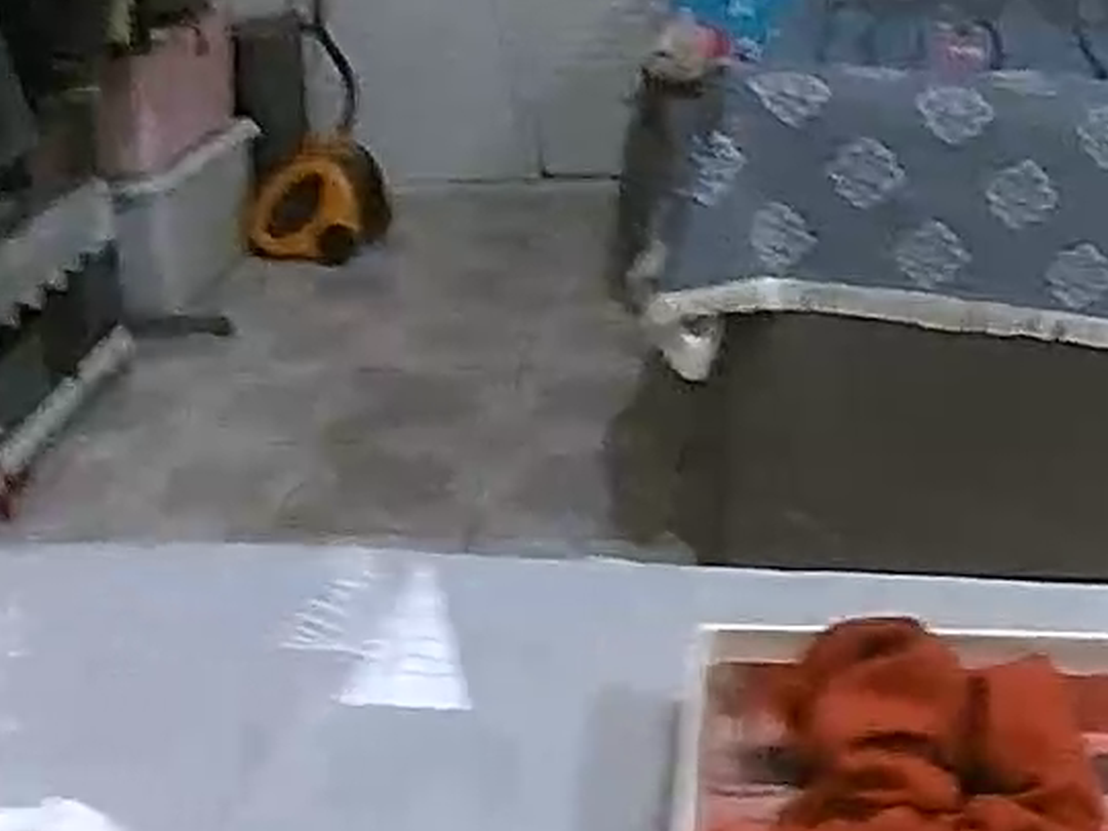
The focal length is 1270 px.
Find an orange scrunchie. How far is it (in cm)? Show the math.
Pixel: (940, 768)
Endpoints: (802, 786), (1072, 716)
Span in the image = √((1072 − 802)² + (786 − 716)²) = 279 px
True span ≈ 7.2 cm
Distance from the camera = focal length × true span / span in the image = 1270 × 7.2 / 279 = 32.8 cm
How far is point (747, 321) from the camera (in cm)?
146.7
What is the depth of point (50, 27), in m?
1.666
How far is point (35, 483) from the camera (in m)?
2.000
